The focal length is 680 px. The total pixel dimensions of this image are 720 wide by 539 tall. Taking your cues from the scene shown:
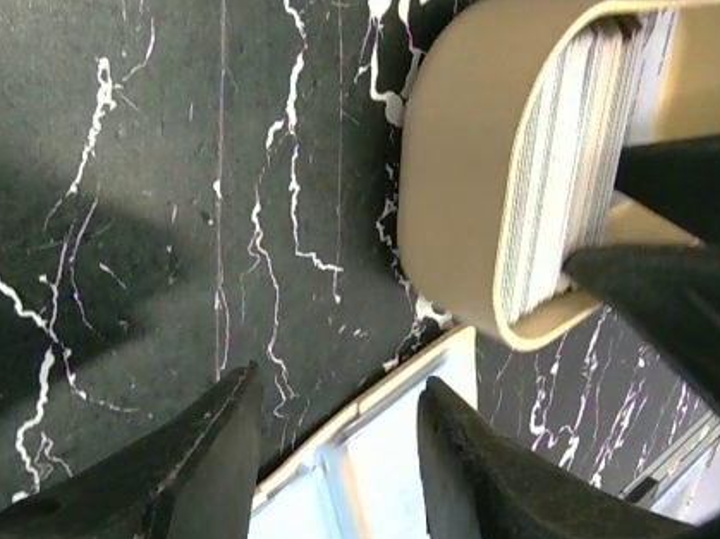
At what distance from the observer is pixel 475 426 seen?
11.1cm

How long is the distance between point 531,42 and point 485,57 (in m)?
0.012

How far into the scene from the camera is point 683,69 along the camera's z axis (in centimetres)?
30.5

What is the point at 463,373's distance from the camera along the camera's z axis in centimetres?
25.7

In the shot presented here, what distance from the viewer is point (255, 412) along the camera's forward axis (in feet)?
0.447

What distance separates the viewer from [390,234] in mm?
213

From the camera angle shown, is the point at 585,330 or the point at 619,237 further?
the point at 585,330

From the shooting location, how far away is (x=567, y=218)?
0.216 meters

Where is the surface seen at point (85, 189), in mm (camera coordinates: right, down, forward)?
(-56, -16, 137)

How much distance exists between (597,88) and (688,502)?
71.2 centimetres

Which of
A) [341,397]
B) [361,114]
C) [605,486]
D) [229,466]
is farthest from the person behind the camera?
[605,486]

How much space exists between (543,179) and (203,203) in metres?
0.099

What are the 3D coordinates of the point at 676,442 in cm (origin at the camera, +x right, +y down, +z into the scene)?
(28.9, 15.8, 61.2)

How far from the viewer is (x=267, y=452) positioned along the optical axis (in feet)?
0.670

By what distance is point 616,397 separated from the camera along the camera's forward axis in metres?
0.437

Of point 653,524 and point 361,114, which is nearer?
point 653,524

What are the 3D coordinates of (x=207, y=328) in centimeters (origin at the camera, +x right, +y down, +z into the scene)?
(-3.9, 1.5, 17.2)

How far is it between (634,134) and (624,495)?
0.371 meters

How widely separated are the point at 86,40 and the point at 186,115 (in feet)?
0.087

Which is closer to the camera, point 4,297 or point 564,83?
point 4,297

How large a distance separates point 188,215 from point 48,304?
0.037m

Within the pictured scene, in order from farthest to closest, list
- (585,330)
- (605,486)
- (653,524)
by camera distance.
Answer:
1. (605,486)
2. (585,330)
3. (653,524)

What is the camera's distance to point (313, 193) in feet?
0.601
